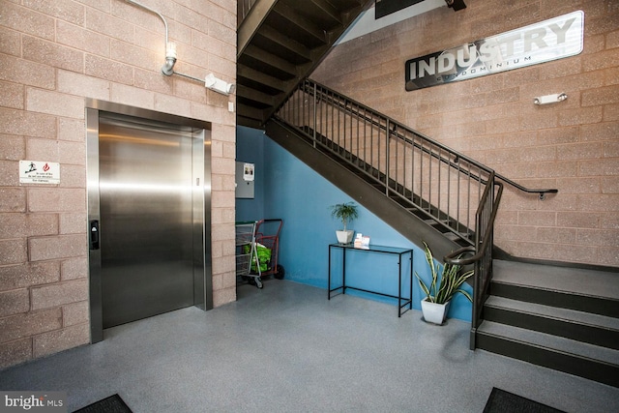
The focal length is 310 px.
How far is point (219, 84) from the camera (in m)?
3.60
